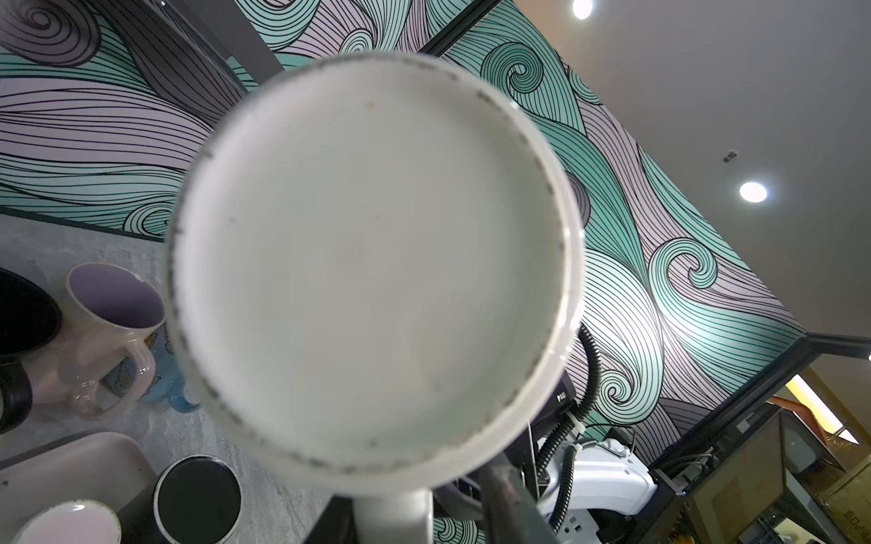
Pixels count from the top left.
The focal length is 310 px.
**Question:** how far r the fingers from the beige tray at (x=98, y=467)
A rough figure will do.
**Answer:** approximately 41 cm

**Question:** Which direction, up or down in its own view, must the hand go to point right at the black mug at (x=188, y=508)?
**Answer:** down

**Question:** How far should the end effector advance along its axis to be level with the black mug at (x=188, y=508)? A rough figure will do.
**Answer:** approximately 9 cm

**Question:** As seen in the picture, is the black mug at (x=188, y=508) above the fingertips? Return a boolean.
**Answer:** false

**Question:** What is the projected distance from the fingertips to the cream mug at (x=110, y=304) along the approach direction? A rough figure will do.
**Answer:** approximately 24 cm

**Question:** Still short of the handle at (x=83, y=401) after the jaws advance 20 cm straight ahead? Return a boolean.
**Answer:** false

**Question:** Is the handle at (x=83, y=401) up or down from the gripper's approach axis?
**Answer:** down

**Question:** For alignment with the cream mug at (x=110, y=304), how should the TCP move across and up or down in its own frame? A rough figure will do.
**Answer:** left by 36 cm and down by 9 cm

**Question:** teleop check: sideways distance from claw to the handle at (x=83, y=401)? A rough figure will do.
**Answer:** left by 35 cm

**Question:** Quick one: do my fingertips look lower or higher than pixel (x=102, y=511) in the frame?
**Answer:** higher

